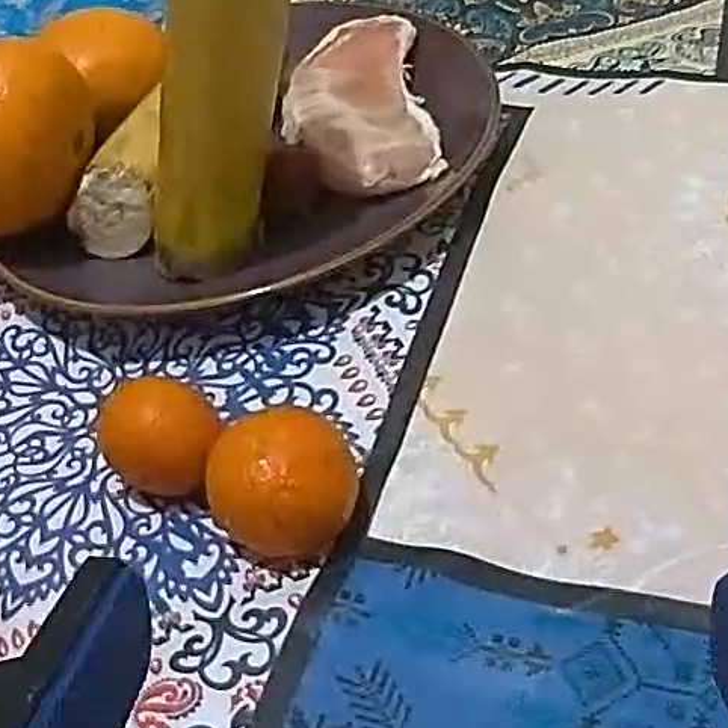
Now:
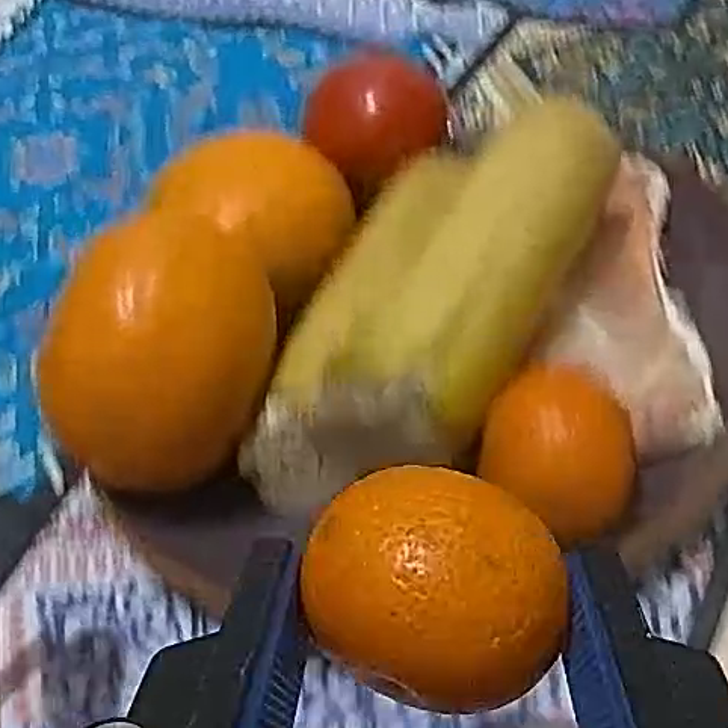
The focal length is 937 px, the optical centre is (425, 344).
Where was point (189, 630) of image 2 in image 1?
[61, 351]
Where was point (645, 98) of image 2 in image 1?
out of view
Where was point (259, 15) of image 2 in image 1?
out of view
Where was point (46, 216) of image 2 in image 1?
out of view
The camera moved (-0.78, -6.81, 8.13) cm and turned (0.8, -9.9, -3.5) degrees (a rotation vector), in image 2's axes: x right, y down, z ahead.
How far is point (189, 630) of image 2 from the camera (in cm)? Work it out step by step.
In image 1: (61, 351)
Lens distortion: too large to triangulate
Depth by eye: about 21.3 cm
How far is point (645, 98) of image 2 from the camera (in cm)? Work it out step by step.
In image 1: out of view, so can't triangulate
Depth by eye: about 34.2 cm
